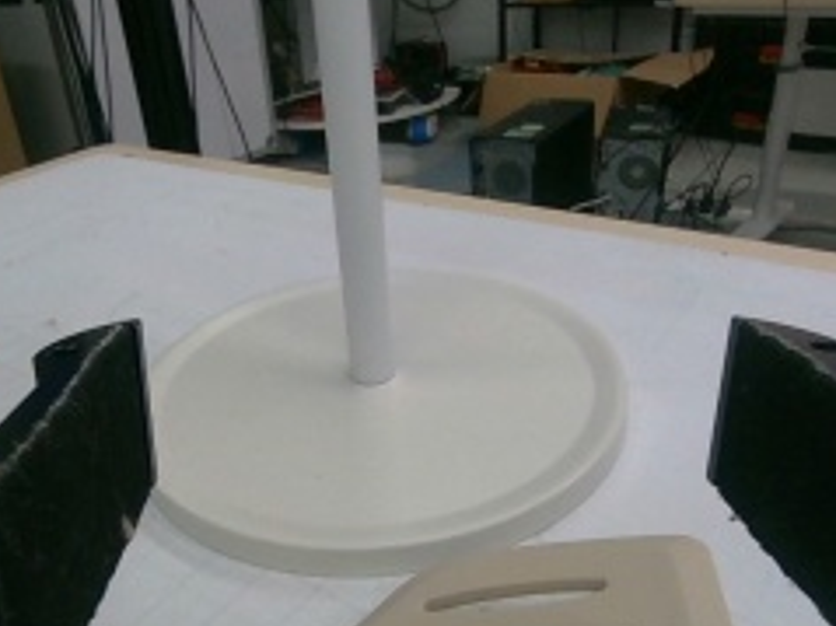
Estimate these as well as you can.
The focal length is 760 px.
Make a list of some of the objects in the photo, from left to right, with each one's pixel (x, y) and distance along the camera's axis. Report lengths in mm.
1. white round stand: [505, 407], 297 mm
2. black computer tower: [543, 152], 1787 mm
3. cardboard box: [606, 82], 2538 mm
4. black computer tower: [634, 148], 1741 mm

